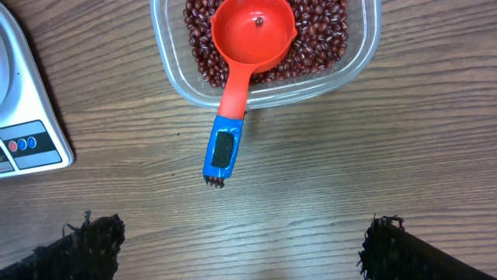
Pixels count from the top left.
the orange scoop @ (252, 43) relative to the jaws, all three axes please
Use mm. It needs 4 millimeters to the right, 57 millimeters up and 142 millimeters forward.
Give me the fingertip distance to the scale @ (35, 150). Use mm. The fingertips are 330 millimeters from the scale @ (35, 150).
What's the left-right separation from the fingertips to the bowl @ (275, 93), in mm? Around 21 millimeters to the right.
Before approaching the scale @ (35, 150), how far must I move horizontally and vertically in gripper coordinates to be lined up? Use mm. The alignment correction needed for the scale @ (35, 150) in the gripper's frame is 257 millimeters to the left and 67 millimeters down.
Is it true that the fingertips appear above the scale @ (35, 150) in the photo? No.
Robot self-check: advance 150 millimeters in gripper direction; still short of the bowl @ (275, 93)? No.
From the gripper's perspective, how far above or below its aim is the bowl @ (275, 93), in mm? Moving 22 millimeters up aligns it.
